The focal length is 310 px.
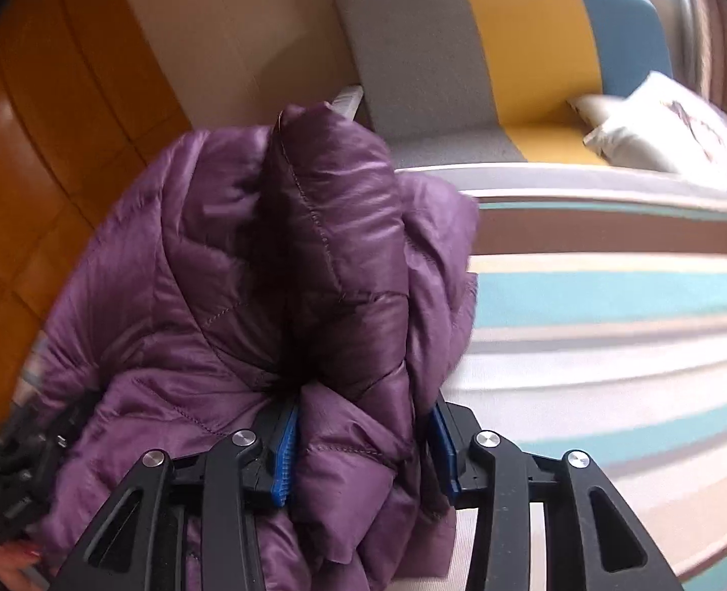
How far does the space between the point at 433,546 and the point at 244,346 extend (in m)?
0.105

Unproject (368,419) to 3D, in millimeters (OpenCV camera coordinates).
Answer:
(1, 37, 89)

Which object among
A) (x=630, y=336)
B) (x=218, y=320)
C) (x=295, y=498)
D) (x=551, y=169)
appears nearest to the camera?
(x=295, y=498)

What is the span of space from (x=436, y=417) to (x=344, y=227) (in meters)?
0.066

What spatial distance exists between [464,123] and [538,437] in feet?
2.983

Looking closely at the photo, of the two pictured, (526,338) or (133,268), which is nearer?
(133,268)

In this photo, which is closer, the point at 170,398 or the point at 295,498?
the point at 295,498

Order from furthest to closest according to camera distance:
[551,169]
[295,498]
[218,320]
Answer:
[551,169] → [218,320] → [295,498]

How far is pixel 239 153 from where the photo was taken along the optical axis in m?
0.129

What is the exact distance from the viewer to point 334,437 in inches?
3.28

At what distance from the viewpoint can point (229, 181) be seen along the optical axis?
126 millimetres

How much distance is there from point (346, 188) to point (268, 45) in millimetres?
1381

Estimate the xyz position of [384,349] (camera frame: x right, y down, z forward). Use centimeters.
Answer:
(0.6, 1.6, 9.2)

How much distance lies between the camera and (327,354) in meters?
0.096

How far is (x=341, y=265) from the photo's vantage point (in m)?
0.093

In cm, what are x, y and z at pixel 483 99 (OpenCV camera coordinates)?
(34.8, -57.4, 73.3)

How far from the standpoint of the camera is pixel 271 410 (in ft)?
0.305

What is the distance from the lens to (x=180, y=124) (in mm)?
1189

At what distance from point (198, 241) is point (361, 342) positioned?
0.280 feet

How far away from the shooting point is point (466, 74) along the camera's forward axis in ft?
2.286

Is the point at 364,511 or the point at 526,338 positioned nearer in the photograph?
the point at 364,511

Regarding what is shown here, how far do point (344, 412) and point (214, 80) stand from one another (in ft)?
5.249

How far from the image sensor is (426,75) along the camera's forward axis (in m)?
0.726
